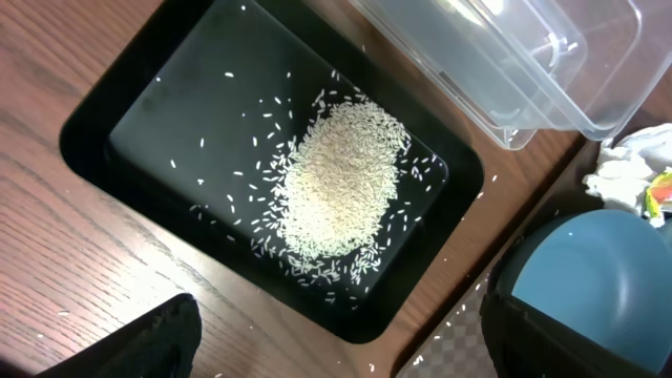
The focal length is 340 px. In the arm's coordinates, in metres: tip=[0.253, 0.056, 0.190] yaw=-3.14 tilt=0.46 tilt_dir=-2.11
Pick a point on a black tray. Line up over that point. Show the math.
Black tray: at (164, 101)
Going straight down, the gripper lands at: (278, 215)
Gap right in the picture ~ -0.086 m
Gap up in the picture ~ 0.089 m
Picture right, in the arm's axes = (cos(yaw), sin(yaw)) = (cos(-3.14), sin(-3.14)) = (-1.000, -0.002)
Picture up, in the arm's axes = (-sin(yaw), cos(yaw)) = (0.002, -1.000)
Move = gap right * picture right + gap up * picture up = -0.086 * (-1.000, -0.002) + 0.089 * (0.002, -1.000) = (0.086, -0.089) m
Goal = tip + move = (0.253, 0.056) + (0.086, -0.089) = (0.339, -0.033) m
Distance to move = sqrt(0.086**2 + (-0.089)**2) = 0.124 m
Lined up before moving (within 0.02 m)? 0.124 >= 0.02, so no
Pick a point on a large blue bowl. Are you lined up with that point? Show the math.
Large blue bowl: at (589, 271)
Going straight down, the gripper lands at: (278, 215)
Gap right in the picture ~ 0.327 m
Gap up in the picture ~ -0.067 m
Picture right, in the arm's axes = (cos(yaw), sin(yaw)) = (cos(-3.14), sin(-3.14)) = (-1.000, -0.002)
Picture up, in the arm's axes = (-sin(yaw), cos(yaw)) = (0.002, -1.000)
Move = gap right * picture right + gap up * picture up = 0.327 * (-1.000, -0.002) + (-0.067) * (0.002, -1.000) = (-0.327, 0.066) m
Goal = tip + move = (0.253, 0.056) + (-0.327, 0.066) = (-0.074, 0.122) m
Distance to move = sqrt((-0.327)**2 + 0.066**2) = 0.334 m
Lined up (within 0.02 m)? 0.334 >= 0.02, so no
